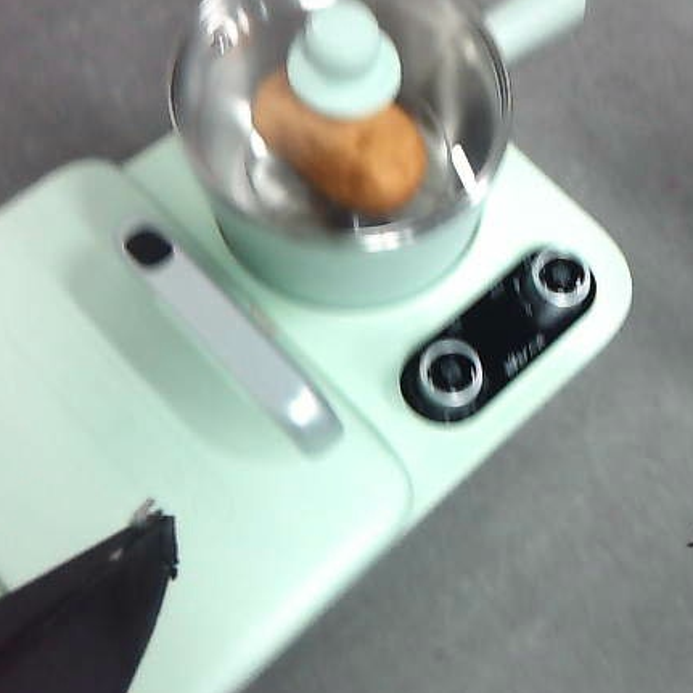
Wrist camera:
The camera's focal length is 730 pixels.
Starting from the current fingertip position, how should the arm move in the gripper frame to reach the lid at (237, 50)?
Left: 3.8 inches, up: 3.3 inches and forward: 10.6 inches
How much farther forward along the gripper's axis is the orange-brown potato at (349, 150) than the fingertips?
9.6 inches
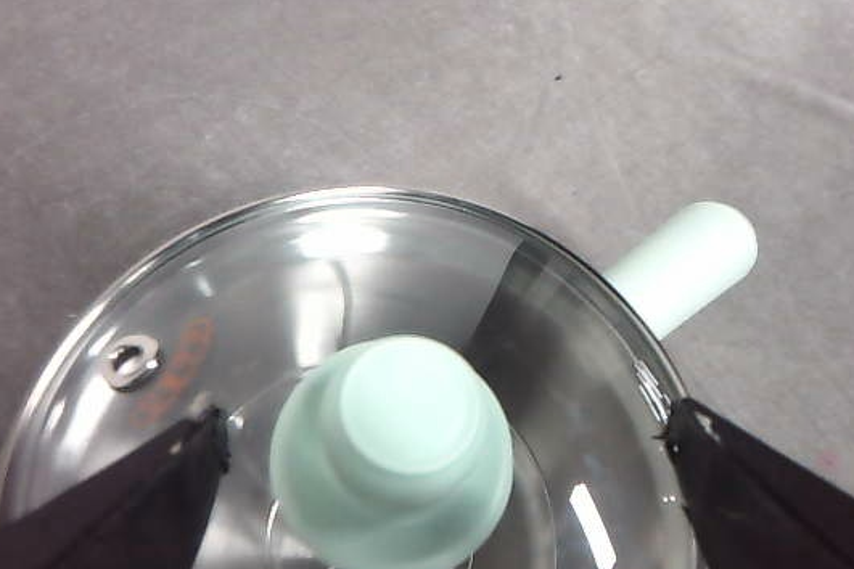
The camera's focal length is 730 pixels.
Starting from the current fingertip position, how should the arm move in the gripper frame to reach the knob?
Left: 0.4 inches, down: 0.4 inches and forward: 0.1 inches
